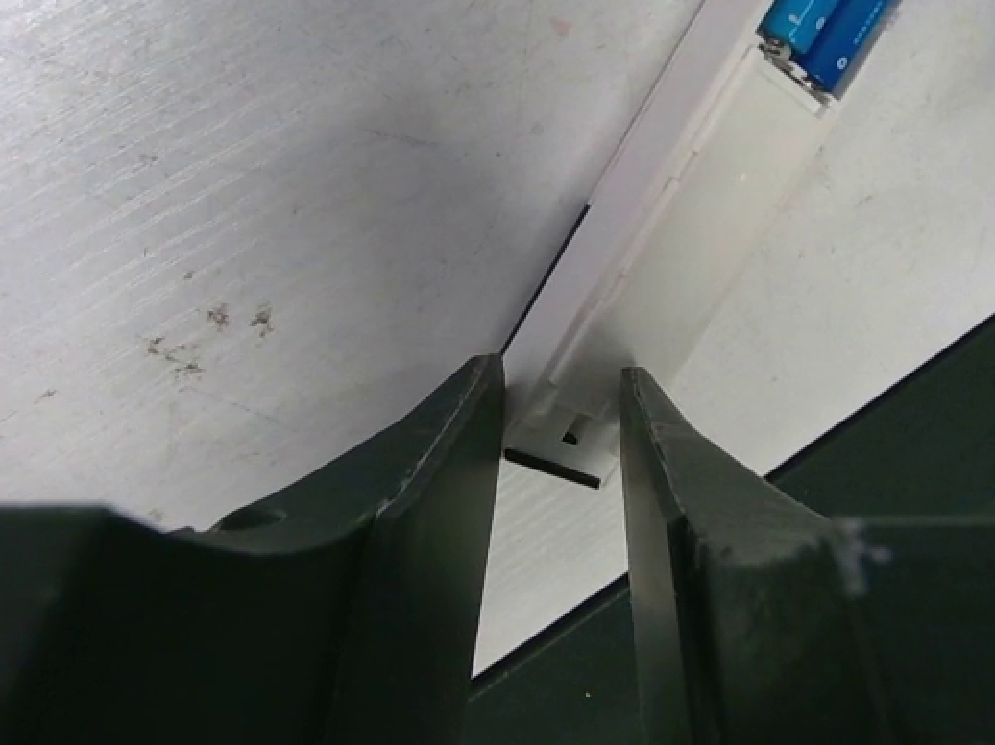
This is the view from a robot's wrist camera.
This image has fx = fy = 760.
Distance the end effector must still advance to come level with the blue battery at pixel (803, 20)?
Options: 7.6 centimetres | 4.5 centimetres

4.5 centimetres

